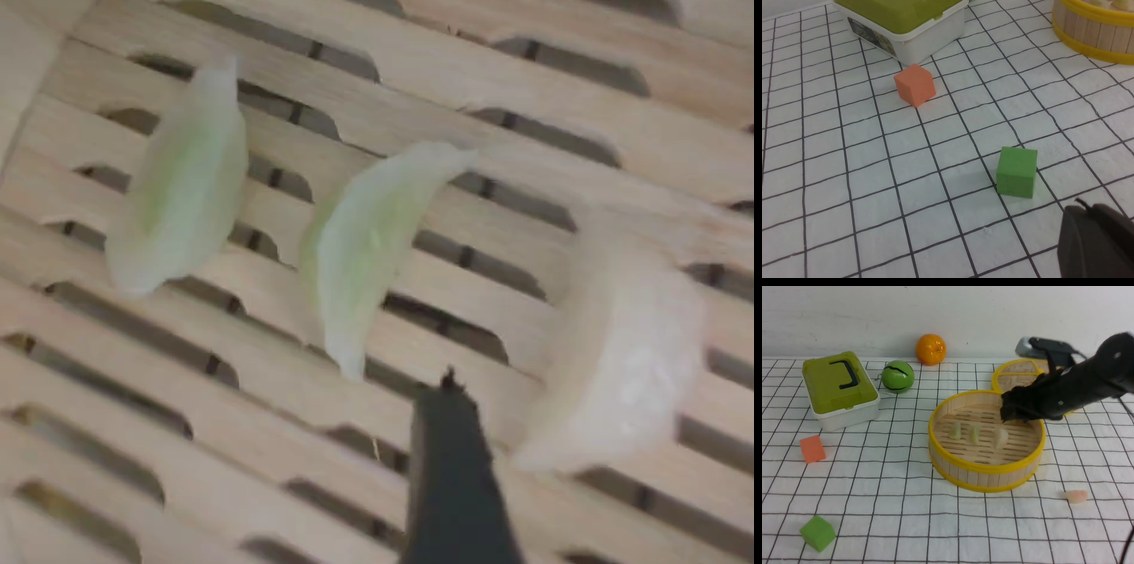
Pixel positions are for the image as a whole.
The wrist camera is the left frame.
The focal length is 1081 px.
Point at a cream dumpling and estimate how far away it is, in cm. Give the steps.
Position in the image: (622, 359)
Endpoints: (589, 468), (656, 248)
Span in the image = √((656 - 589)² + (468 - 248)²) = 230 px
True span ≈ 4.3 cm
Depth = focal length × true span / span in the image = 1081 × 4.3 / 230 = 20.2 cm
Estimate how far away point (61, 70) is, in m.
0.257
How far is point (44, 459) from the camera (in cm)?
23.3
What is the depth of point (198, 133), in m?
0.227
